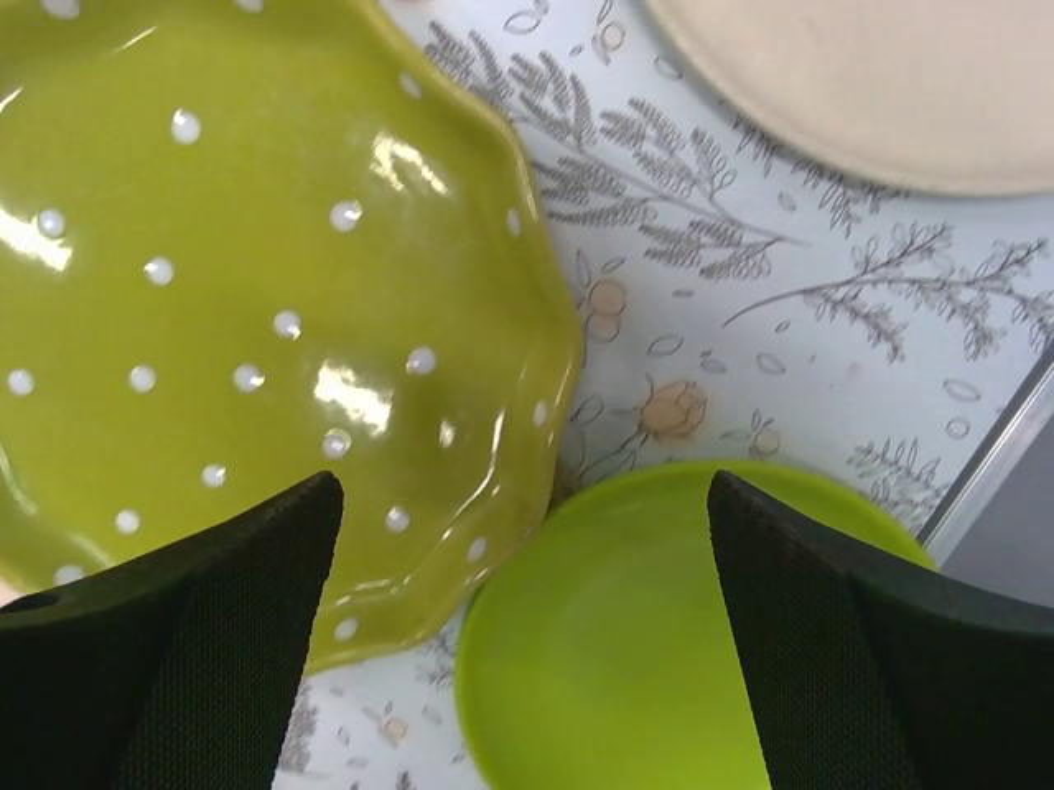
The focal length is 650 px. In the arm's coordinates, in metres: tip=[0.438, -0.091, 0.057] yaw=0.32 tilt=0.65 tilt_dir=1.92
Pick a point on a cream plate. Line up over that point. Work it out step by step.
Cream plate: pixel (919, 94)
Where the gripper would land: (525, 452)
Gap right in the picture: about 0.098 m
Gap up in the picture: about 0.091 m
Picture right, in the arm's axes = (cos(yaw), sin(yaw)) = (cos(0.32), sin(0.32)) = (0.949, 0.315)
Picture up, in the arm's axes = (-sin(yaw), cos(yaw)) = (-0.315, 0.949)
Move = gap right * picture right + gap up * picture up = 0.098 * (0.949, 0.315) + 0.091 * (-0.315, 0.949) = (0.064, 0.117) m
New position = tip + move = (0.438, -0.091) + (0.064, 0.117) = (0.502, 0.026) m
Length of the move = sqrt(0.064^2 + 0.117^2) = 0.133 m
Lined up already (within 0.02 m)? 0.133 >= 0.02, so no
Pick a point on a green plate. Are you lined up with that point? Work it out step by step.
Green plate: pixel (601, 682)
Where the gripper would land: (525, 452)
Gap right in the picture: about 0.023 m
Gap up in the picture: about -0.079 m
Picture right, in the arm's axes = (cos(yaw), sin(yaw)) = (cos(0.32), sin(0.32)) = (0.949, 0.315)
Picture up, in the arm's axes = (-sin(yaw), cos(yaw)) = (-0.315, 0.949)
Move = gap right * picture right + gap up * picture up = 0.023 * (0.949, 0.315) + (-0.079) * (-0.315, 0.949) = (0.047, -0.068) m
New position = tip + move = (0.438, -0.091) + (0.047, -0.068) = (0.485, -0.159) m
Length of the move = sqrt(0.047^2 + (-0.068)^2) = 0.083 m
Lined up (within 0.02 m)? 0.083 >= 0.02, so no
